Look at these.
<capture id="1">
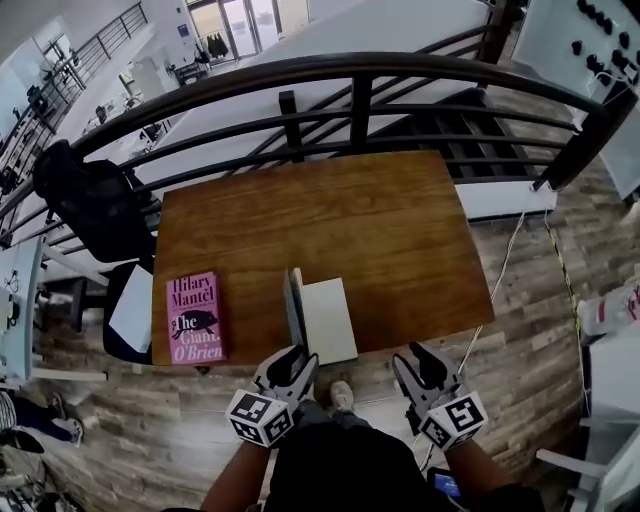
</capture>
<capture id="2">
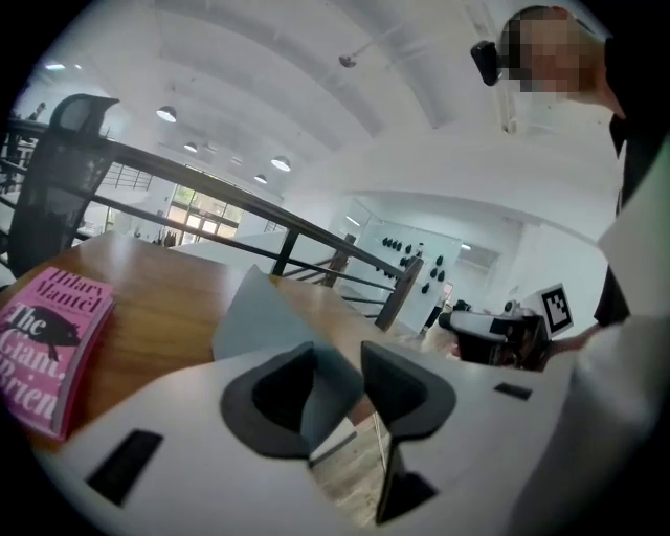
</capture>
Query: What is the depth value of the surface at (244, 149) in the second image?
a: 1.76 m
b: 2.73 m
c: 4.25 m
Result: c
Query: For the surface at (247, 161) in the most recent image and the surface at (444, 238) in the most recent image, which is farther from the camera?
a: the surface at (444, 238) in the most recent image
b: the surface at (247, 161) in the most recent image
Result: b
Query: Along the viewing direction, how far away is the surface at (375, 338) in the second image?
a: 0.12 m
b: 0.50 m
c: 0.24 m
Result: b
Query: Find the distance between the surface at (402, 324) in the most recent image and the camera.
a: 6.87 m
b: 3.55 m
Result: b
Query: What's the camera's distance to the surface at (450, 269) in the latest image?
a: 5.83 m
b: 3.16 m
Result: b
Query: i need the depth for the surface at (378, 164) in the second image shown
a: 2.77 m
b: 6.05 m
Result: a
